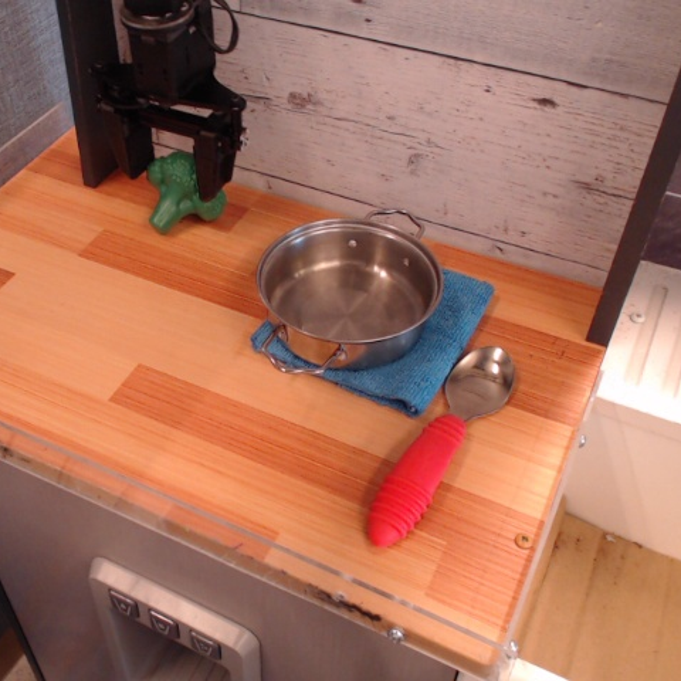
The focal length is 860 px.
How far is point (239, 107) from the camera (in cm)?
47.8
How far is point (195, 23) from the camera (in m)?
0.476
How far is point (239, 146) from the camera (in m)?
0.495
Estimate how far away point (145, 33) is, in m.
0.453
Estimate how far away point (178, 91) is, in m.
0.484
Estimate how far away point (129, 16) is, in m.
0.457
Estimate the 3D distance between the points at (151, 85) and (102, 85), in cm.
4.6
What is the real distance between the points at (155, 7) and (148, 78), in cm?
4.4
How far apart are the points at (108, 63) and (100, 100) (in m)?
0.023
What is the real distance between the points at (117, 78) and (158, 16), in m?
0.059
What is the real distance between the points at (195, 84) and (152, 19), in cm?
5.0
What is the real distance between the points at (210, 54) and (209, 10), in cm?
2.6
